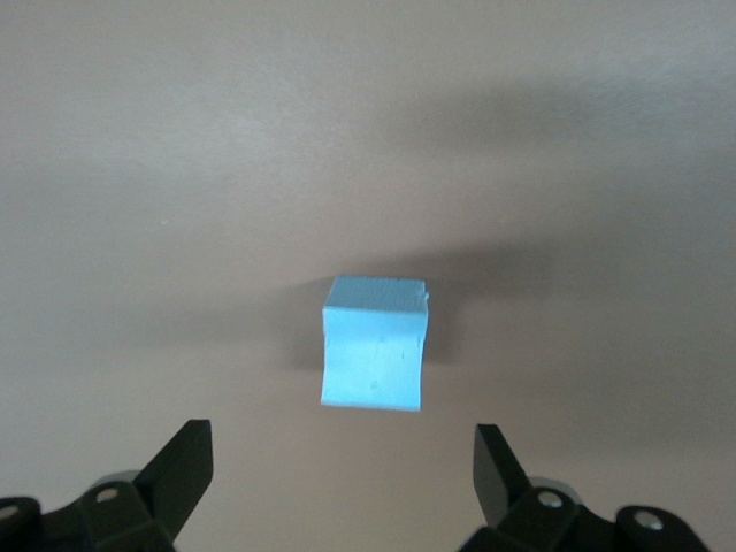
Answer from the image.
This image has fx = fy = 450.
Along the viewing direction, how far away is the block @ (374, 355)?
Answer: 24.9cm.
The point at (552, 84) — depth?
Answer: 25.1cm.
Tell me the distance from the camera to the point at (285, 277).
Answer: 29.8cm.
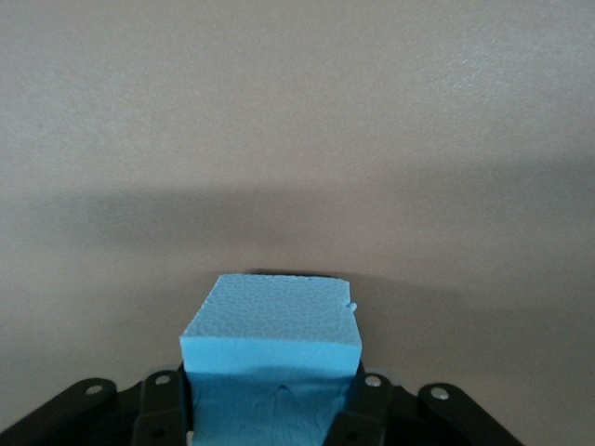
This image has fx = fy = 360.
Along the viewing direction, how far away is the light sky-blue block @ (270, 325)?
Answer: 12.6cm.
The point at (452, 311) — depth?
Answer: 16.6cm.
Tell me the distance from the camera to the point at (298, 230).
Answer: 16.5cm.
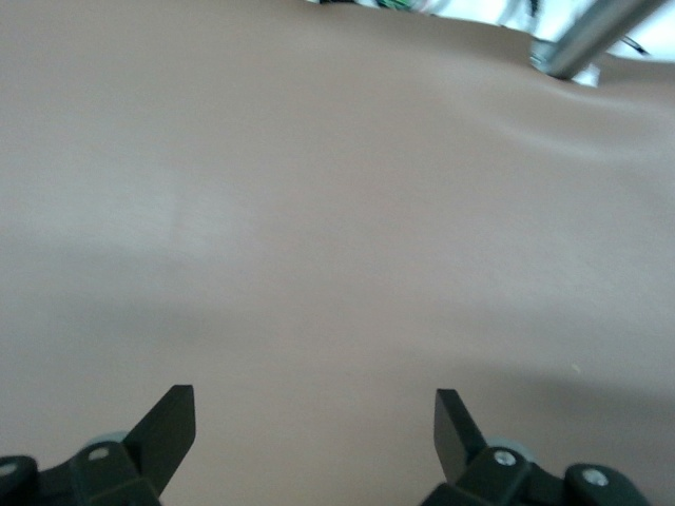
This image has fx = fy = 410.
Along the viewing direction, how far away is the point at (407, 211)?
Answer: 46.4cm.
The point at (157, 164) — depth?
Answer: 47.3cm.
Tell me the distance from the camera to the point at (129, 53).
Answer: 47.7cm.
